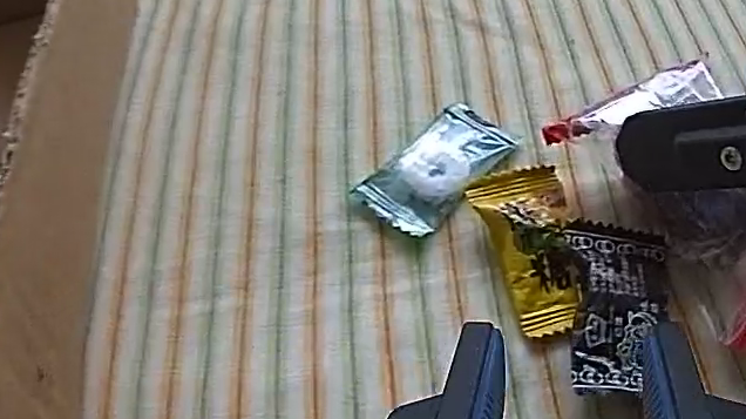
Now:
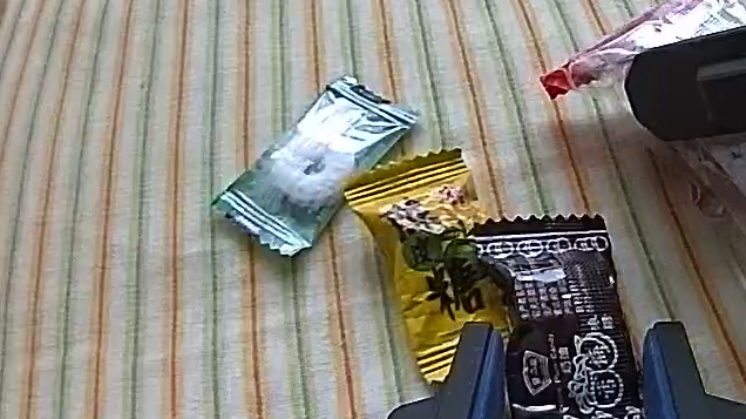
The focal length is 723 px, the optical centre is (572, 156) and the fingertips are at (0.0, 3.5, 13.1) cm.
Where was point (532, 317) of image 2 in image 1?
[610, 291]
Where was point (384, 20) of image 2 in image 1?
[488, 60]
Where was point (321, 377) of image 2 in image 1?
[442, 331]
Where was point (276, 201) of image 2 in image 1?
[405, 194]
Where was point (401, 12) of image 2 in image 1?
[502, 54]
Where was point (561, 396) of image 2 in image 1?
[611, 352]
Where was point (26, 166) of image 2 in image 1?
[171, 146]
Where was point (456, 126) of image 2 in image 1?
[549, 149]
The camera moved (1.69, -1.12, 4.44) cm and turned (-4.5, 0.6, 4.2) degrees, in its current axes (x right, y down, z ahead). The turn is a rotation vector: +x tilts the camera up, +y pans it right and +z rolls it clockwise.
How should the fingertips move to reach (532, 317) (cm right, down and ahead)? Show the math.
Same point in image 1: (610, 291)
Lens distortion: small
Without the rotation = (610, 291) rotated by (4.5, -0.6, -4.2) degrees = (610, 230)
Parallax in y = 230 - 317 = -87 px
Pixels from centre = 230 - 156 = 74 px
Depth = (focal length × move down - pixels from centre × move ahead) / parallax = (723 × (-1.12) - 74 × 4.44) / (-87) = (-809.76 - 328.56) / (-87) = -1138.32 / (-87) = 13.1 cm
Right of the camera = (x - centre x) × depth / focal length = (532 - 572) × 13.1 / 723 = -0.7 cm
Down from the camera = (y - centre y) × depth / focal length = (317 - 156) × 13.1 / 723 = 2.9 cm
Offset = (right, down, depth) - fingertips = (-0.7, 2.9, 13.1) - (0.0, 3.5, 13.1) = (-0.7, -0.6, 0.0) cm
Between the fingers? yes
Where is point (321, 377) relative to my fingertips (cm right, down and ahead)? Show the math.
Same point in image 1: (442, 331)
Lens distortion: too large to triangulate
Depth ≈ 12.6 cm
Right of the camera ≈ -4.7 cm
Down from the camera ≈ 4.2 cm
Offset = (right, down, depth) - fingertips = (-4.7, 4.2, 12.6) - (0.0, 3.5, 13.1) = (-4.7, 0.7, -0.5) cm
Between the fingers? maybe
